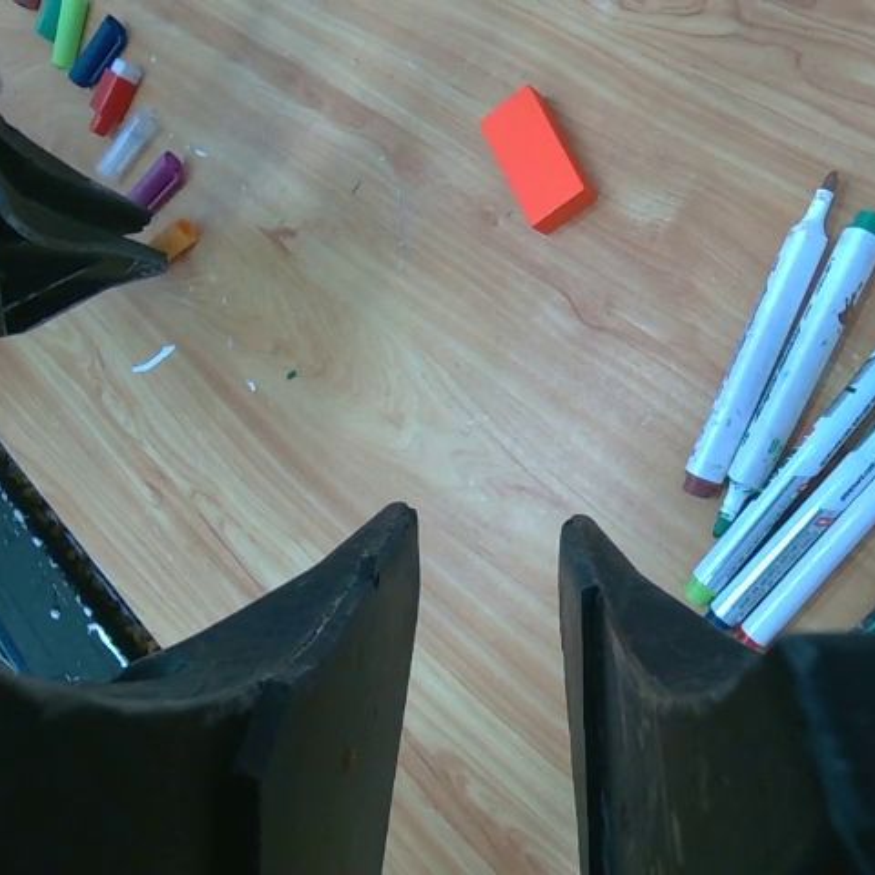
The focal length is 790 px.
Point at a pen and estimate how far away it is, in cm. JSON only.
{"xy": [801, 250], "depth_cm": 24.6}
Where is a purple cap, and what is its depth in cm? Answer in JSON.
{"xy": [163, 181], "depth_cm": 39.0}
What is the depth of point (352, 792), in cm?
9.3
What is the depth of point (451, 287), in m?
0.317
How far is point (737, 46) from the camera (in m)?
0.268
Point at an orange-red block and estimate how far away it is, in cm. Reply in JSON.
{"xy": [538, 164], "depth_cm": 28.7}
